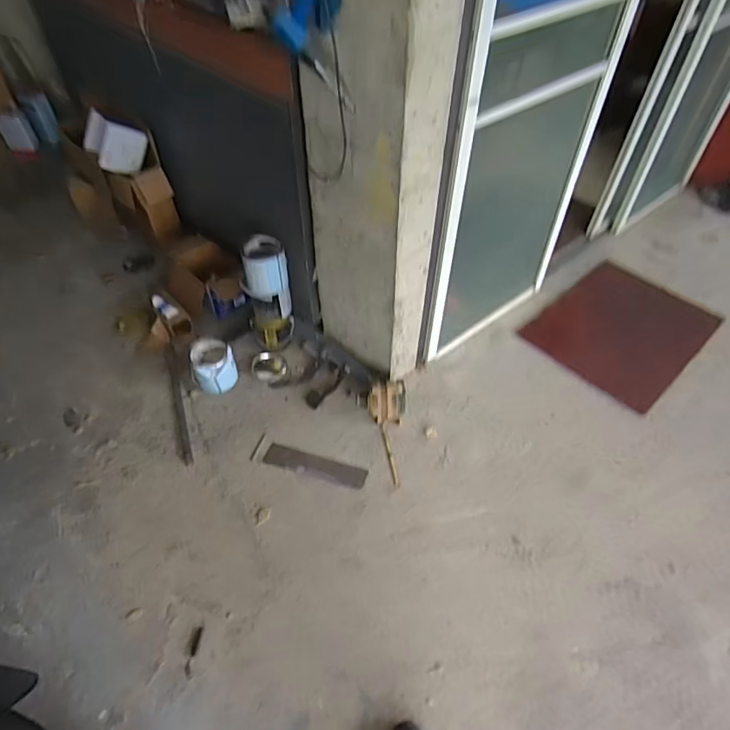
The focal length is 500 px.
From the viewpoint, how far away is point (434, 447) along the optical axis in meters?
1.88

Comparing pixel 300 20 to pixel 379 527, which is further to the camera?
pixel 379 527

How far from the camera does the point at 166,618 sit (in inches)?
57.79

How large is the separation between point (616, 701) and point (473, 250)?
1797mm

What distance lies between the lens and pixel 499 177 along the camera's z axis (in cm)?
220.1

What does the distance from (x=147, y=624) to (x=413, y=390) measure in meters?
1.21

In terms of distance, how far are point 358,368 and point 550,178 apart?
1112mm

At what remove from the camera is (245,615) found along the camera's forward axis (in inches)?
57.34

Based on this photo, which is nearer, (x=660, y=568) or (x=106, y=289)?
(x=660, y=568)

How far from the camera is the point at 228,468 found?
1.78m

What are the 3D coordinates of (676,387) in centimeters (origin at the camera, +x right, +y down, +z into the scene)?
(128.9, 9.2, 205.9)

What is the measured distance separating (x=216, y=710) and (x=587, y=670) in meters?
1.01

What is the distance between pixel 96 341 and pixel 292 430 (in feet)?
3.48

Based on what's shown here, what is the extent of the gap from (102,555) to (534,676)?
1.36m

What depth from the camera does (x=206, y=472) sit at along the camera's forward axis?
5.825 feet

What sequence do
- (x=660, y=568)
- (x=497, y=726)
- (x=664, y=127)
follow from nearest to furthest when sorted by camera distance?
1. (x=497, y=726)
2. (x=660, y=568)
3. (x=664, y=127)

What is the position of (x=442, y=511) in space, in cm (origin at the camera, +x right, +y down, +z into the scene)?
(26.7, 50.3, 170.8)

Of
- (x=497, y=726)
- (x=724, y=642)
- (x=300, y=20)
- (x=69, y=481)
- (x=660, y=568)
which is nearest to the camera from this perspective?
(x=300, y=20)

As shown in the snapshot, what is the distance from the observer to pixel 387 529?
5.424ft

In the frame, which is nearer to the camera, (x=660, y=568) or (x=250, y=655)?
(x=250, y=655)

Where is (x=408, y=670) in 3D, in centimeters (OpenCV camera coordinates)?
(11.9, 84.2, 137.1)

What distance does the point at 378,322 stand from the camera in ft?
6.02

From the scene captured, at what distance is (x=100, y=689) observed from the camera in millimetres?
1356
